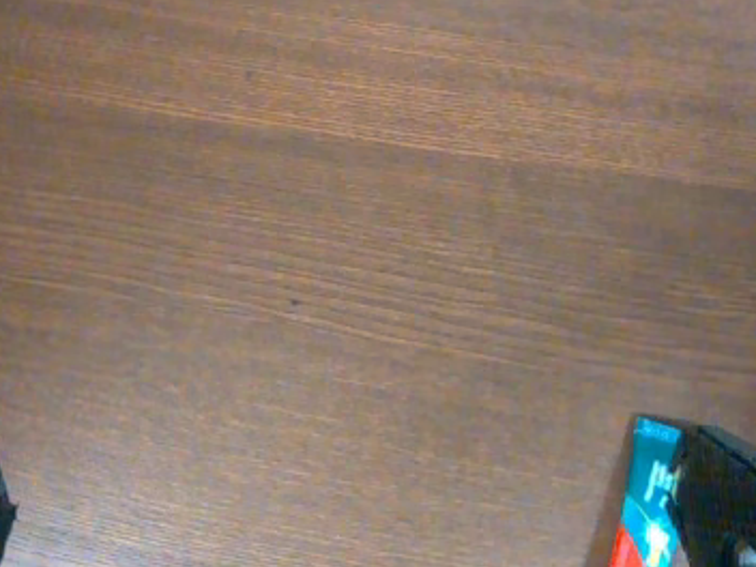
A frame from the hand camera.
Relative to my gripper, is the toothpaste tube on the left or the right?
right
how much further does the gripper need to advance to be level with the toothpaste tube
(in cm)
15.3 cm
